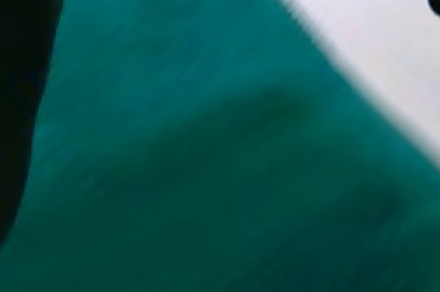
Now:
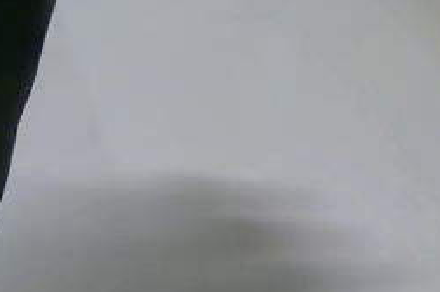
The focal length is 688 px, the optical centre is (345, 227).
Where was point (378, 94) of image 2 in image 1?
out of view
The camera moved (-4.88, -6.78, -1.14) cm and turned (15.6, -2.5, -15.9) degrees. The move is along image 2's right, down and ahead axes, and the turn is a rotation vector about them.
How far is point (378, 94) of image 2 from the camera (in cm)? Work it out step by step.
Match in image 1: out of view, so can't triangulate
Depth by eye ≈ 41.1 cm
